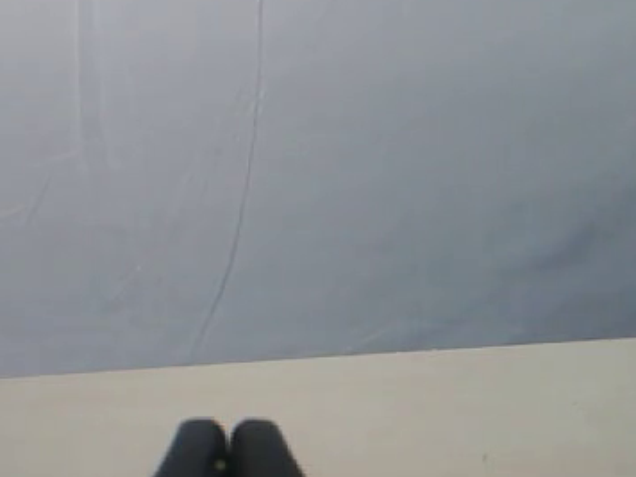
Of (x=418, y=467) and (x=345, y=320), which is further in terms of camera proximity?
(x=345, y=320)

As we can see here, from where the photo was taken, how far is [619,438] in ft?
1.946

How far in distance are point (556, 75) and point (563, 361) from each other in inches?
11.22

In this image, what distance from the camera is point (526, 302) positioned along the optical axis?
0.907 meters

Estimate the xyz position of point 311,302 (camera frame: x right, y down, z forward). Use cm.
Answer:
(-0.6, 6.4, 87.2)

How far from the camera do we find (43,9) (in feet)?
2.499

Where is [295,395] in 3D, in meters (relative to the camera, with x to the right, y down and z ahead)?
(-0.017, 0.120, 0.669)

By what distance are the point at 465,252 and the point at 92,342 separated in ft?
1.235

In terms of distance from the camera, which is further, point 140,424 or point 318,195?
point 318,195

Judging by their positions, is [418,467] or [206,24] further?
[206,24]

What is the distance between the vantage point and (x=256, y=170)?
0.829 m

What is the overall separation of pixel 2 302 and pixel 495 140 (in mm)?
494

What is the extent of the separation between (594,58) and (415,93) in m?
0.166

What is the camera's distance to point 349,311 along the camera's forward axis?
2.889ft

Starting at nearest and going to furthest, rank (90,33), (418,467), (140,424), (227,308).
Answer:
1. (418,467)
2. (140,424)
3. (90,33)
4. (227,308)

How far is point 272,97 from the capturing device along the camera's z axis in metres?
0.814

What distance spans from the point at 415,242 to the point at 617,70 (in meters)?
0.240

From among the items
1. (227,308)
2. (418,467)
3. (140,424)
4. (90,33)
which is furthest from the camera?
(227,308)

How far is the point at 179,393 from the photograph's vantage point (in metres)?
0.676

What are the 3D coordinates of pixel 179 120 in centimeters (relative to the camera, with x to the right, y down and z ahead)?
(-12.8, -10.9, 80.6)

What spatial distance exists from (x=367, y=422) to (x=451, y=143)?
1.074 feet

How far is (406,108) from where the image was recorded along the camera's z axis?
83.6 cm

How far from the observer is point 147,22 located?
779 millimetres
